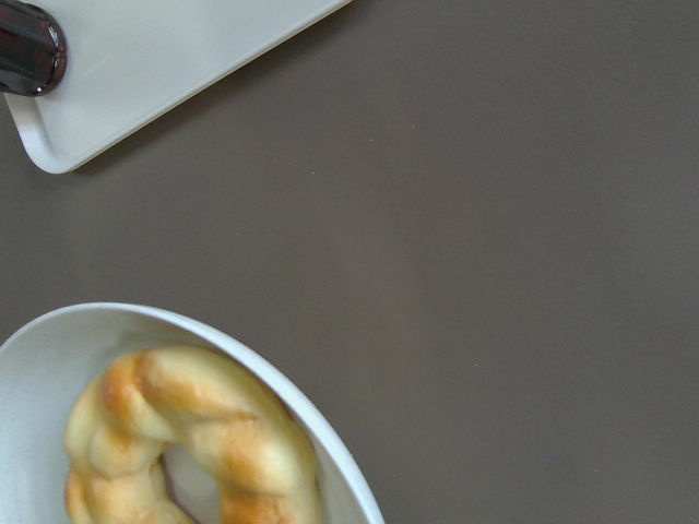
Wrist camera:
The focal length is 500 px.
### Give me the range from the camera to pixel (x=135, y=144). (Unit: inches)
I'd estimate 14.3in.

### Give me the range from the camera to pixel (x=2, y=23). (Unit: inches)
I'd estimate 12.8in.

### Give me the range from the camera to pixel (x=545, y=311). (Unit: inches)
I'd estimate 10.9in.

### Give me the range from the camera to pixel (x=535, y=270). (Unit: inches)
I'd estimate 10.9in.

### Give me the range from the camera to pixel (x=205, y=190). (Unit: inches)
I'd estimate 13.6in.

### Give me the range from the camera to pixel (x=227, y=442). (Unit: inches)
I'd estimate 6.9in.

